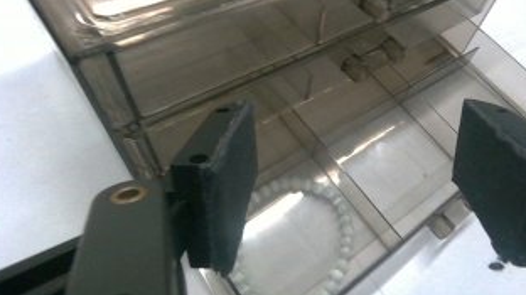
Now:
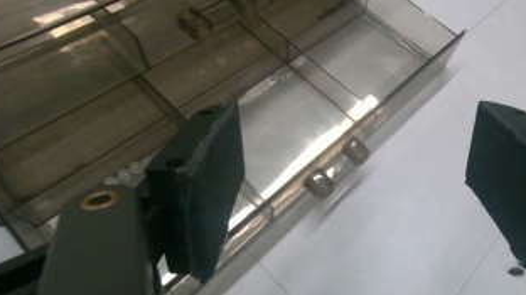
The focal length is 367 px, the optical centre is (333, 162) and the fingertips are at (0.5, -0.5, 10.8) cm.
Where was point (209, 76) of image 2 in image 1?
[345, 112]
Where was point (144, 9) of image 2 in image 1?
[325, 54]
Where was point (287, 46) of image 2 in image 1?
[404, 88]
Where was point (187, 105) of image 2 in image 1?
[327, 136]
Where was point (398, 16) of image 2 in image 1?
[497, 70]
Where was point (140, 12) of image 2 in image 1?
[321, 56]
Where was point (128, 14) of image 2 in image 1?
[313, 58]
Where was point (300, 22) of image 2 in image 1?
[417, 69]
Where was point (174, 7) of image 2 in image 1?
[343, 53]
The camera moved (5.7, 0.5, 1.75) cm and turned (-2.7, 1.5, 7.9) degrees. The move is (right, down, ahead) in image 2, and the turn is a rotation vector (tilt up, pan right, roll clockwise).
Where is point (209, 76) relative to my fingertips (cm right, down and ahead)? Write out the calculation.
In image 1: (345, 112)
Lens distortion: small
Corrected for the turn = (345, 112) rotated by (2.7, -1.5, -7.9) degrees = (327, 94)
Parallax in x = 327 − 209 = 118 px
Pixels from centre = 327 − 333 = -6 px
Depth = (focal length × move right − pixels from centre × move ahead) / parallax = (367 × 5.7 − (-6) × 1.75) / 118 = (2091.9 − (-10.5)) / 118 = 2102.4 / 118 = 17.8 cm
Right of the camera = (x − centre x) × depth / focal length = (209 − 333) × 17.8 / 367 = -6.0 cm
Down from the camera = (y − centre y) × depth / focal length = (76 − 162) × 17.8 / 367 = -4.2 cm
From the fingertips = (right, down, depth) − fingertips = (-6.0, -4.2, 17.8) − (0.5, -0.5, 10.8) = (-6.5, -3.7, 7.0) cm
Would the fingertips close on that exact spot? no
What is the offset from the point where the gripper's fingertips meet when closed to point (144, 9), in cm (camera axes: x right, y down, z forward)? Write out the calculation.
In image 1: (325, 54)
Lens distortion: small
Corrected for the turn = (325, 54) rotated by (2.7, -1.5, -7.9) degrees = (299, 38)
Parallax in x = 299 − 144 = 155 px
Pixels from centre = 299 − 333 = -34 px
Depth = (focal length × move right − pixels from centre × move ahead) / parallax = (367 × 5.7 − (-34) × 1.75) / 155 = (2091.9 − (-59.5)) / 155 = 2151.4 / 155 = 13.9 cm
Right of the camera ≈ -7.3 cm
Down from the camera ≈ -5.9 cm
From the fingertips = (right, down, depth) − fingertips = (-7.3, -5.9, 13.9) − (0.5, -0.5, 10.8) = (-7.8, -5.4, 3.1) cm
Would the fingertips close on that exact spot? no
